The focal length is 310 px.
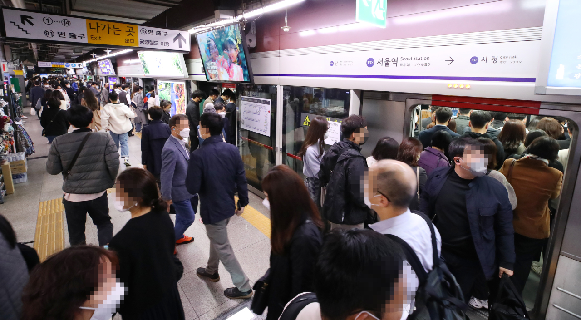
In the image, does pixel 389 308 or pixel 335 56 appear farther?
pixel 335 56

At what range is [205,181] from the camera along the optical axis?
2.86m

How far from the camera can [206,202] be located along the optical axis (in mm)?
2887

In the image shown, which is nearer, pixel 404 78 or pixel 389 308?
pixel 389 308

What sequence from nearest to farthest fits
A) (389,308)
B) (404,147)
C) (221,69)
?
(389,308)
(404,147)
(221,69)

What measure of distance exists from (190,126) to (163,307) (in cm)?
500

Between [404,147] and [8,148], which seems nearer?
[404,147]

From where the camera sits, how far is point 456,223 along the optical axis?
236 cm

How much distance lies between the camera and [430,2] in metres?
2.82

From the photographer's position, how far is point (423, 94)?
2980 mm

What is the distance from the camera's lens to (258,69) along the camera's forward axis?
5305mm

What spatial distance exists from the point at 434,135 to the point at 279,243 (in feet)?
7.29

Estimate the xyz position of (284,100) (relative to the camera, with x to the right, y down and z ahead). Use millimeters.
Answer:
(-88, -923, 4859)

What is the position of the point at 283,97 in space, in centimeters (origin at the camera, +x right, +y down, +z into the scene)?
(-12, -96, 486)

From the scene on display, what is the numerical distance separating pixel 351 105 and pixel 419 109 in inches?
33.4

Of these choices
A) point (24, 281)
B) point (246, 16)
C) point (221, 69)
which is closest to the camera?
point (24, 281)

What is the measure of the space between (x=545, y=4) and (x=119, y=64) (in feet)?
51.6

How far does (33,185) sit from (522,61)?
775 centimetres

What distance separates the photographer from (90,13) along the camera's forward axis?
726 centimetres

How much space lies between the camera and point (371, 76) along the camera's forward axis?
340 centimetres

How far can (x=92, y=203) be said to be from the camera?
3.19 metres

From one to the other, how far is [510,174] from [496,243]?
0.80m

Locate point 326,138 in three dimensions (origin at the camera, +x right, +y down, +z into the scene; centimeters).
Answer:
(45, -27, 394)
